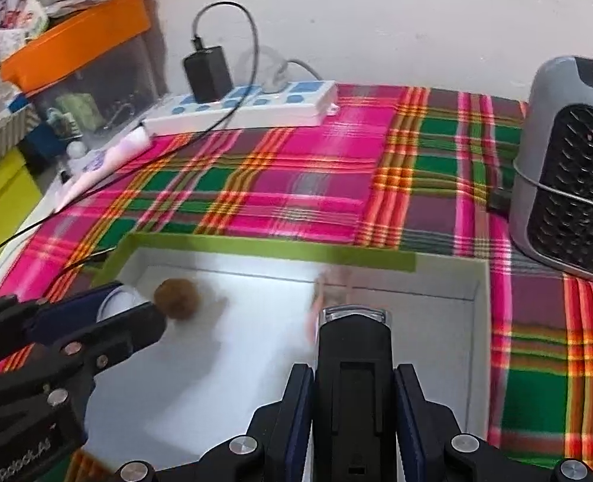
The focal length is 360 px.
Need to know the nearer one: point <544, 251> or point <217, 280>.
Point <544, 251>
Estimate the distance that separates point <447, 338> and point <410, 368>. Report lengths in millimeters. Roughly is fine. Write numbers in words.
Eighty-five millimetres
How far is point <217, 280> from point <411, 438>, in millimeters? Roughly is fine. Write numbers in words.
One hundred eighty-eight millimetres
